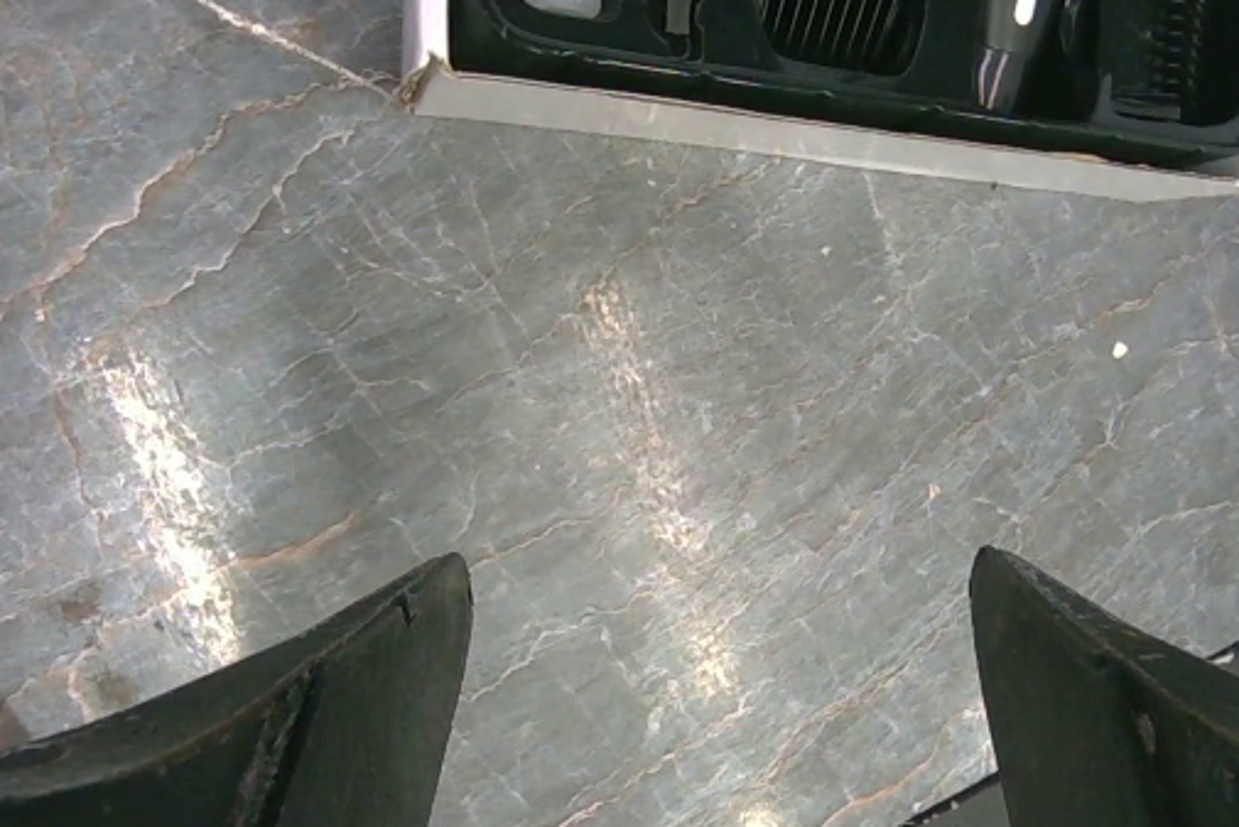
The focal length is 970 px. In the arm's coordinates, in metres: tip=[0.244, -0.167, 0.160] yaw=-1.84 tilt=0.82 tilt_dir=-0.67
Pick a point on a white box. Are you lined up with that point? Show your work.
White box: at (440, 92)
Spot straight below the gripper: (530, 452)
Offset right in the image ≈ -0.026 m
Offset up in the image ≈ 0.094 m
Image right, in the arm's axes = (cos(yaw), sin(yaw)) = (cos(-1.84), sin(-1.84)) = (-0.266, -0.964)
Image up, in the arm's axes = (-sin(yaw), cos(yaw)) = (0.964, -0.266)
Move = offset right × image right + offset up × image up = -0.026 × (-0.266, -0.964) + 0.094 × (0.964, -0.266) = (0.098, 0.000) m
Goal = tip + move = (0.244, -0.167) + (0.098, 0.000) = (0.342, -0.167) m
Distance to move = √(0.098² + 0.000²) = 0.098 m
Lined up (within 0.02 m)? 0.098 ≥ 0.02, so no
